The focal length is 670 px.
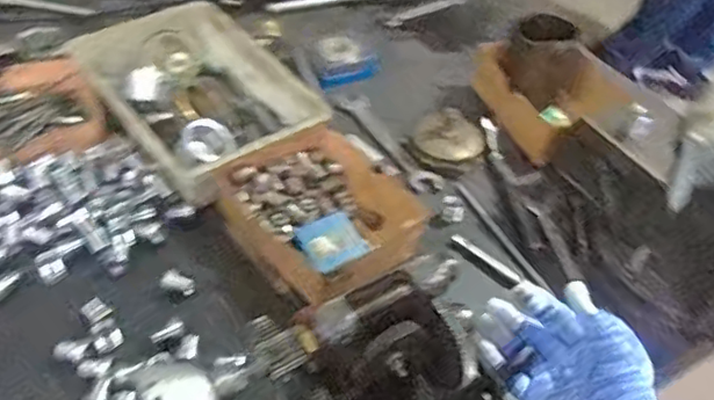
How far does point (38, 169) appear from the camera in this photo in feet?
2.01

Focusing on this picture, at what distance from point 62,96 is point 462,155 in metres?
0.43

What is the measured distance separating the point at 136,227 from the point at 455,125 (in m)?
0.35

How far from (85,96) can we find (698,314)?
63.7 cm

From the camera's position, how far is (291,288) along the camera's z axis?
586 mm

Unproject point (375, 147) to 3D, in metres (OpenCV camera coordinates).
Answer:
(0.020, -0.058, 0.738)

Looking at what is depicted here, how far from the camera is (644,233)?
622mm

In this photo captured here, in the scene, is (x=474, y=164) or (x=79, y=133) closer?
(x=79, y=133)

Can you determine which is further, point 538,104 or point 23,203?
point 538,104

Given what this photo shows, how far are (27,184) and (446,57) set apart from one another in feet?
1.77

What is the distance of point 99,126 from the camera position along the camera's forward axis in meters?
0.66

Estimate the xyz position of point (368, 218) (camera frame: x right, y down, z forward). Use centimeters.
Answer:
(1.1, 1.8, 65.3)

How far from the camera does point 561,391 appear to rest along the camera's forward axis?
0.47 meters

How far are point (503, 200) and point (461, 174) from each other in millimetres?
51

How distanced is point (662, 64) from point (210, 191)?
1724 millimetres

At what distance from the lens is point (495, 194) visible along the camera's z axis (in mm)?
711

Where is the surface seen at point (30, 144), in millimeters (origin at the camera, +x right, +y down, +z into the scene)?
(-308, -53, 621)

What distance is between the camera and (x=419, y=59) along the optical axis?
89.2cm

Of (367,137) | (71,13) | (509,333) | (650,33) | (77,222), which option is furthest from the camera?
(650,33)

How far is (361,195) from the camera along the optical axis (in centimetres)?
66.6

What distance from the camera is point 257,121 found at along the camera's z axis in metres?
0.71

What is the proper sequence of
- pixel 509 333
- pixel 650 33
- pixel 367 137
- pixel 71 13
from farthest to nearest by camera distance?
1. pixel 650 33
2. pixel 71 13
3. pixel 367 137
4. pixel 509 333

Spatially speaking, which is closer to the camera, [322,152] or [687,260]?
[687,260]
